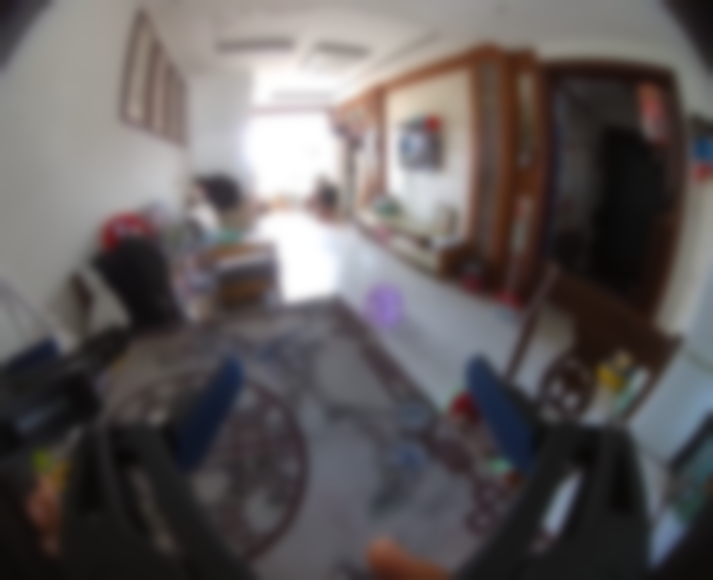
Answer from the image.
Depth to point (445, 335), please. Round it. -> 1.9 meters
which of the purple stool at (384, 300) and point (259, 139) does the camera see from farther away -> point (259, 139)
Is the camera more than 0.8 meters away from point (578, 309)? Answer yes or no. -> no
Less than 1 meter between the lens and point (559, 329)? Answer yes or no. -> no
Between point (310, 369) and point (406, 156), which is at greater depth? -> point (406, 156)
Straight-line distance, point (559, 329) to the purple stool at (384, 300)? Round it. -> 1.5 meters
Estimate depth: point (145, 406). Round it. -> 0.4 meters
